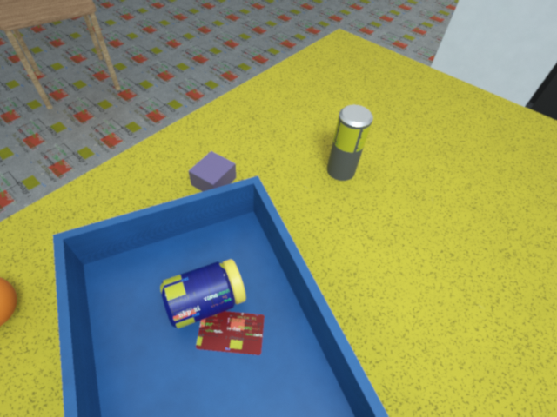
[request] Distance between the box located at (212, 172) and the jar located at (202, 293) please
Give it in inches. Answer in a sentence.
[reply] The Euclidean distance from the box located at (212, 172) to the jar located at (202, 293) measures 9.2 inches.
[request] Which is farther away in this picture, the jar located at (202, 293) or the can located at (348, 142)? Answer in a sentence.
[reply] Of the jar located at (202, 293) and the can located at (348, 142), the more distant from the viewpoint is the can.
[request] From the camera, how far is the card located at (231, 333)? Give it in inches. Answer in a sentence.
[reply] Along the camera's viewing axis, the card located at (231, 333) is 18.6 inches out.
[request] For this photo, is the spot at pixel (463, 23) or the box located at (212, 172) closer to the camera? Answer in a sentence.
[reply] Checking the spot at pixel (463, 23) against the box located at (212, 172), the one with less depth is the box located at (212, 172).
